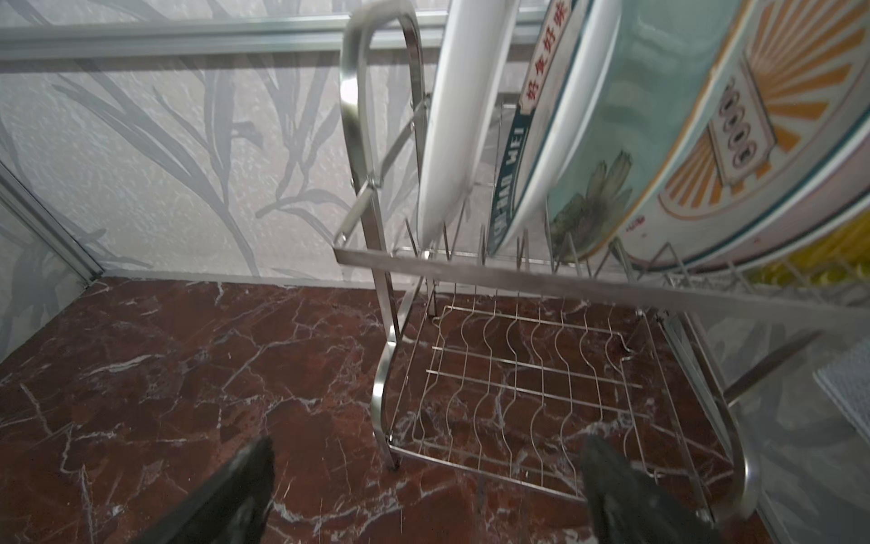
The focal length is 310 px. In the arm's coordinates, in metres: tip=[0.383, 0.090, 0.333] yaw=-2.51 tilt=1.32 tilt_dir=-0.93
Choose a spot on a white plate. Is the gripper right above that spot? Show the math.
White plate: at (461, 118)
Going straight down, the gripper lands: below the image
Gap right in the image ≈ 0.023 m
Gap up in the image ≈ 0.117 m
Image right, in the arm's axes = (cos(yaw), sin(yaw)) = (cos(-2.51), sin(-2.51)) = (-0.807, -0.590)
Image up, in the arm's axes = (-sin(yaw), cos(yaw)) = (0.590, -0.807)
Move = gap right × image right + gap up × image up = 0.023 × (-0.807, -0.590) + 0.117 × (0.590, -0.807) = (0.050, -0.108) m
New position = tip + move = (0.383, 0.090) + (0.050, -0.108) = (0.433, -0.018) m
Length of the move = √(0.050² + (-0.108)²) = 0.119 m
Lined up (within 0.02 m)? 0.119 ≥ 0.02, so no
